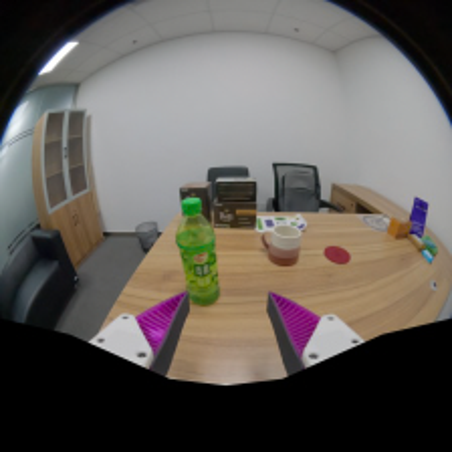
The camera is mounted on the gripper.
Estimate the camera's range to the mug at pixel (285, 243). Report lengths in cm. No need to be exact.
About 39 centimeters
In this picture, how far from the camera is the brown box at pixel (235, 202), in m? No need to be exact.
About 0.57 meters
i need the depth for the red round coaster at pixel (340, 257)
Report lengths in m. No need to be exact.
About 0.42 meters
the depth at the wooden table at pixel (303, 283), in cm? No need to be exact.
About 35 centimeters
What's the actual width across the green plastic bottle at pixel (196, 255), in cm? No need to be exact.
About 5 centimeters
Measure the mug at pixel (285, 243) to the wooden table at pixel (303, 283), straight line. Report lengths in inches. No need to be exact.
About 4 inches
